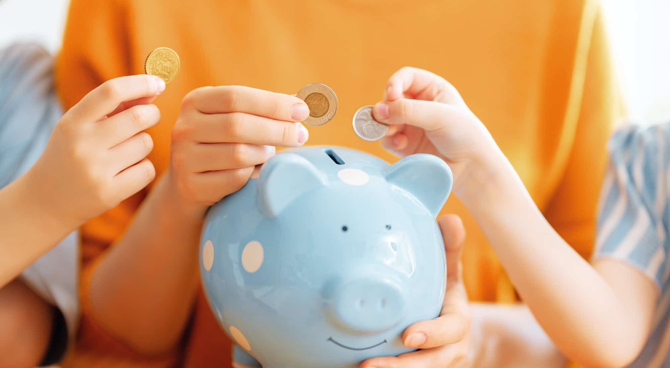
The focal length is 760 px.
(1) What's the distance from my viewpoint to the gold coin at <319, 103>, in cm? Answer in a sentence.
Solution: In this image, the depth of the gold coin at <319, 103> is roughly 45.9 cm.
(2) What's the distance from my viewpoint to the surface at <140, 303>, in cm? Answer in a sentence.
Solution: In this image, the depth of the surface at <140, 303> is roughly 55.2 cm.
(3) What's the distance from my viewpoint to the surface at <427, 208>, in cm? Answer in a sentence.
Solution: In this image, the depth of the surface at <427, 208> is roughly 43.4 cm.
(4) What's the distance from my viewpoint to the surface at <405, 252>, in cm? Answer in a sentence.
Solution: In this image, the depth of the surface at <405, 252> is roughly 40.7 cm.
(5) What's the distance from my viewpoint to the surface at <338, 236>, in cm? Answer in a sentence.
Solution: In this image, the depth of the surface at <338, 236> is roughly 39.8 cm.
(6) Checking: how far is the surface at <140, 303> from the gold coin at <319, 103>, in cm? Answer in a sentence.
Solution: The segment joining the surface at <140, 303> and the gold coin at <319, 103> has a length of 21.1 cm.
